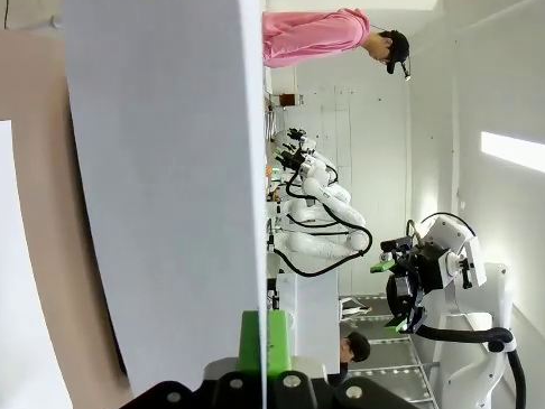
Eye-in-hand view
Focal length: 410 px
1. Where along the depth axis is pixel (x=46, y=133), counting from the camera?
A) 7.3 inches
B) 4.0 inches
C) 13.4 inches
C)
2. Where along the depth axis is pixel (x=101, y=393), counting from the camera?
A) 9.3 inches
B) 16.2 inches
B)
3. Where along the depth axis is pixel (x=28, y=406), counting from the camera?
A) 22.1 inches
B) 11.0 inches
B)
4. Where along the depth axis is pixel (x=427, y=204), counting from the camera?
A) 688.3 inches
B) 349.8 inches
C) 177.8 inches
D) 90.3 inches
C)
